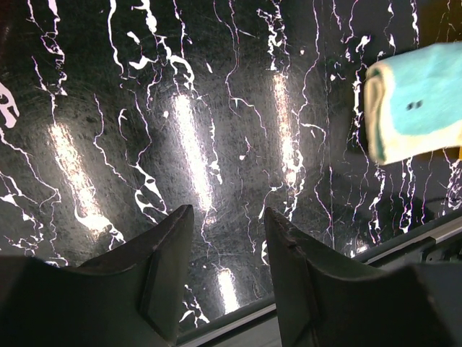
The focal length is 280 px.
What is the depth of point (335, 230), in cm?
38.2
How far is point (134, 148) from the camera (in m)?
0.259
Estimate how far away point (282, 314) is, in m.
0.102
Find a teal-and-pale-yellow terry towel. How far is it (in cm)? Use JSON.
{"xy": [413, 88], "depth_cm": 33.5}
